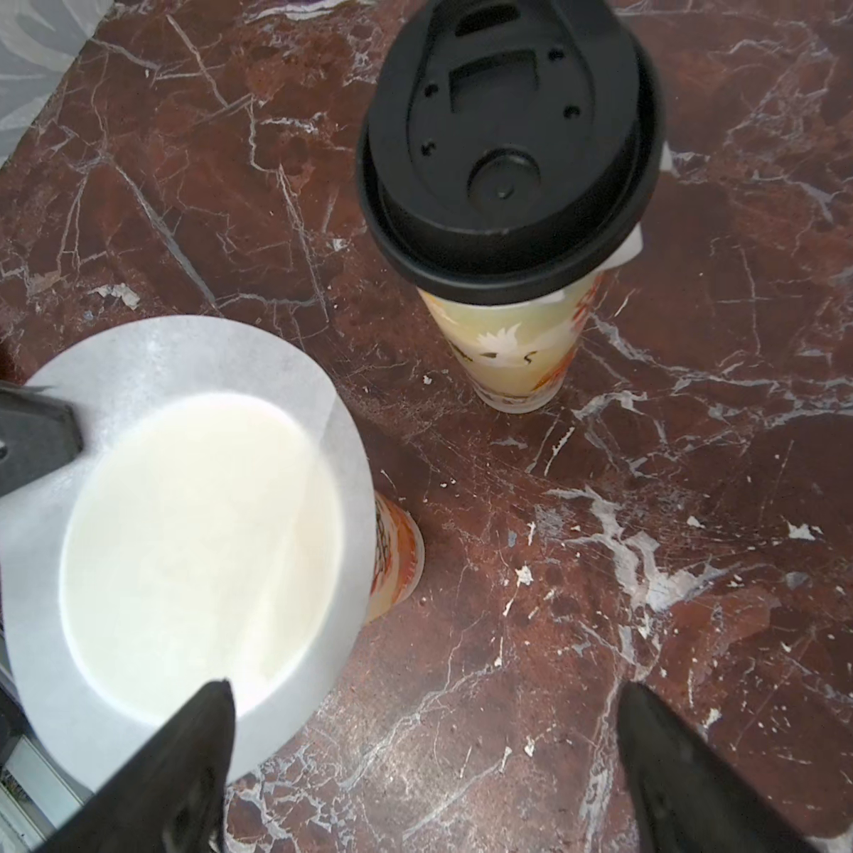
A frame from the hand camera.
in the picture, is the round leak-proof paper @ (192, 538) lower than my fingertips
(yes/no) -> No.
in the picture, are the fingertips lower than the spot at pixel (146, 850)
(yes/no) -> No.
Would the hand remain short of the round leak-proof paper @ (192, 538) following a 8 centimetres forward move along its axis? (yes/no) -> no
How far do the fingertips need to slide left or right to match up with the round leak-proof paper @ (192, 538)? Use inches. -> 2.6 inches to the left, more or less.
